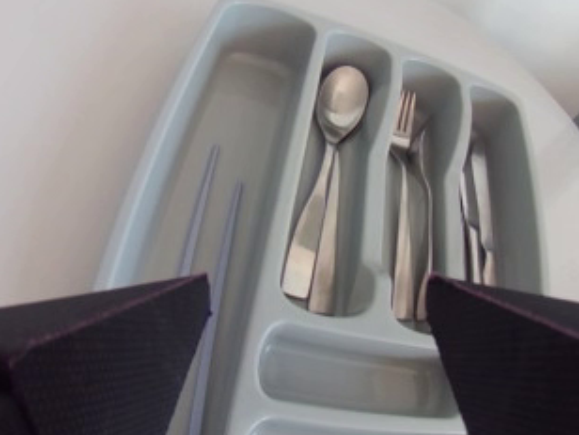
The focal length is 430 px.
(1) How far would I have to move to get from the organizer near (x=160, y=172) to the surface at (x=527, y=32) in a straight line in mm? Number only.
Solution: 652
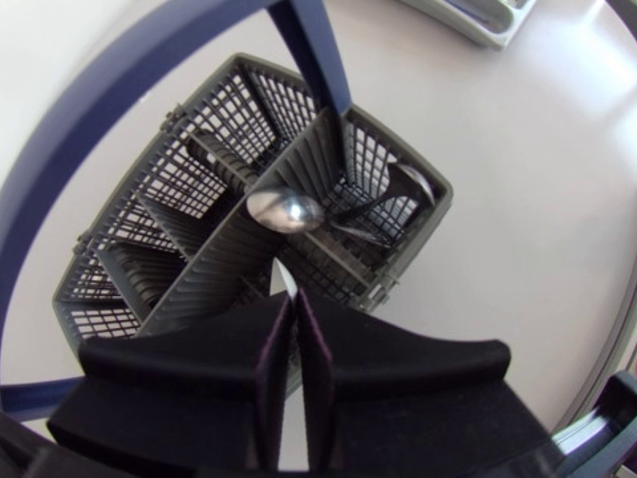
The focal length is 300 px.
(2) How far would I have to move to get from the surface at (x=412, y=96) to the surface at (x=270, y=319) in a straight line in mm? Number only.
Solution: 264
